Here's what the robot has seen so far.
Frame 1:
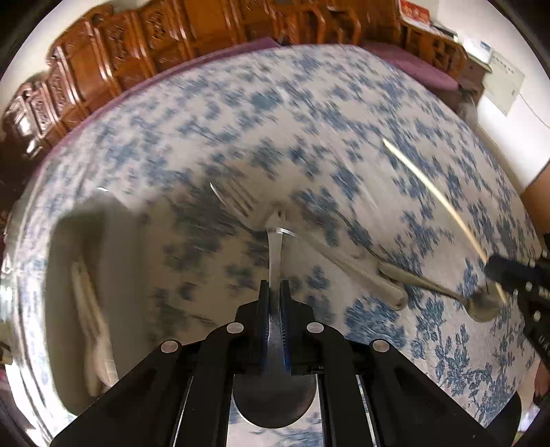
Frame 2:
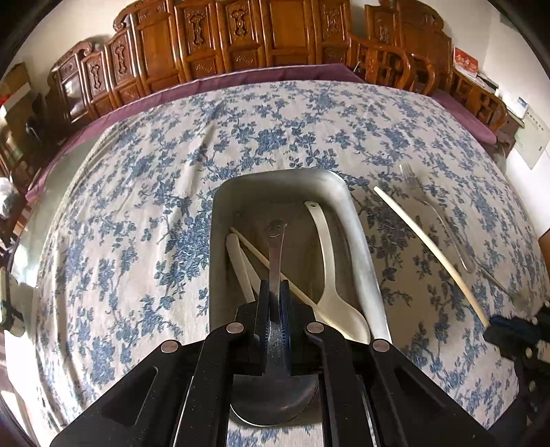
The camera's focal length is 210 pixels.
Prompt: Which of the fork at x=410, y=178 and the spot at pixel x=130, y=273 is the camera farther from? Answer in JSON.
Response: {"result": "fork at x=410, y=178"}

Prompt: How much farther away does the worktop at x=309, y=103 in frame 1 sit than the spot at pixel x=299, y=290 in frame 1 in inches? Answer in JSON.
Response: {"result_in": 3.8}

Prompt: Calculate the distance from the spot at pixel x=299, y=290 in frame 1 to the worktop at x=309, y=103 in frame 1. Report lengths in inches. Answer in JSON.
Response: {"result_in": 9.6}

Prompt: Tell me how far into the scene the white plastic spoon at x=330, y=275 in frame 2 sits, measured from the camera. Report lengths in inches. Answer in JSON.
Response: {"result_in": 7.0}

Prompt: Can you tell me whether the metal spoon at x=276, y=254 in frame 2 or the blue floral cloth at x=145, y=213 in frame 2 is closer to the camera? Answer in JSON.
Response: {"result": "metal spoon"}

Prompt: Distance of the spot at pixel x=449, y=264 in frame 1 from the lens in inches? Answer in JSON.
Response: {"result_in": 5.6}

